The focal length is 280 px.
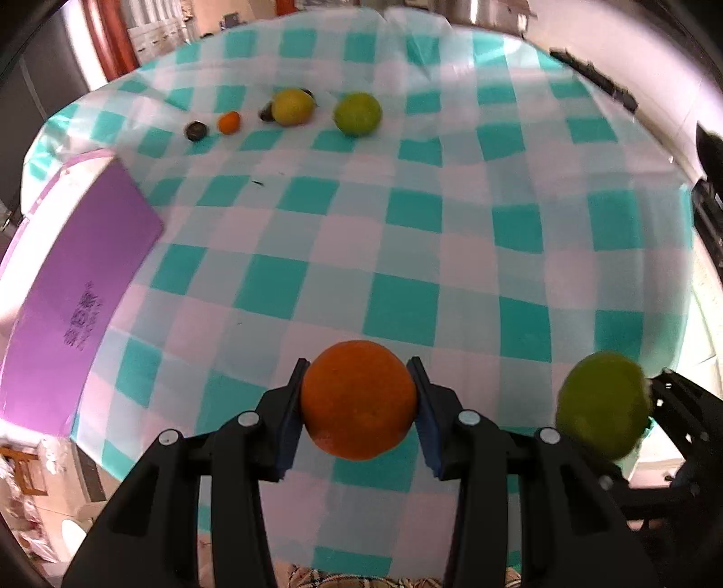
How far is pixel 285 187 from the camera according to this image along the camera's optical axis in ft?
0.947

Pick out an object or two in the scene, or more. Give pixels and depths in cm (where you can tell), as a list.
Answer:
- small orange fruit (229, 121): 33.5 cm
- dark small fruit (195, 131): 34.1 cm
- purple box (76, 289)
- yellow fruit (293, 107): 31.8 cm
- green fruit (356, 114): 29.4 cm

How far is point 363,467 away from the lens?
17.0 cm

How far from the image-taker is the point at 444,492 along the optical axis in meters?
0.160

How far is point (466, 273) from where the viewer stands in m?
0.239

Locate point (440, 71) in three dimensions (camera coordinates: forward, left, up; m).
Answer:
(0.318, -0.126, 0.356)

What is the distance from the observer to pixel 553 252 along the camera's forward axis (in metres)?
0.232

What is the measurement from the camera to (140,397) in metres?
0.183

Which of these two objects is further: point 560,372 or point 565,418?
point 560,372

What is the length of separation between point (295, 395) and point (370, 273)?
0.524 feet

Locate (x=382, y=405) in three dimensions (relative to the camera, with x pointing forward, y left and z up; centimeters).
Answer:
(8.8, -0.7, -3.6)

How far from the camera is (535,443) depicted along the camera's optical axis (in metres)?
0.063

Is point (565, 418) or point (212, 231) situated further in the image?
point (212, 231)

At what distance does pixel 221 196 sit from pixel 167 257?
96 millimetres

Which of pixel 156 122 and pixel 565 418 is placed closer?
pixel 565 418

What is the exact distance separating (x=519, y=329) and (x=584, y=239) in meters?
0.118

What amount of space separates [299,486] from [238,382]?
0.092 m

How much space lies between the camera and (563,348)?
0.204 metres
